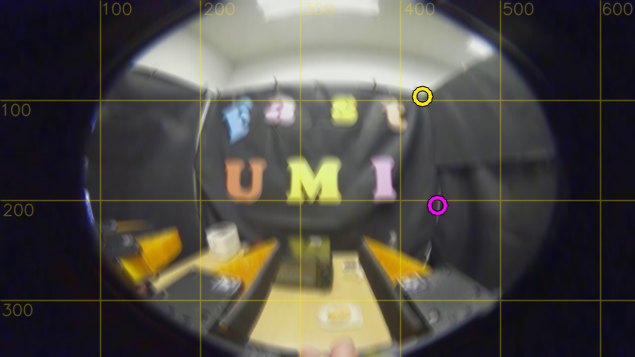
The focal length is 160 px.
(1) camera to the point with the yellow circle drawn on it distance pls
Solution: 1066 mm from the camera.
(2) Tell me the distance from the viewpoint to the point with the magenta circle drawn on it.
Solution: It's roughly 948 mm from the lens.
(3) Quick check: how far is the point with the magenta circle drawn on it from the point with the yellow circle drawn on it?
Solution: Approximately 1144 mm.
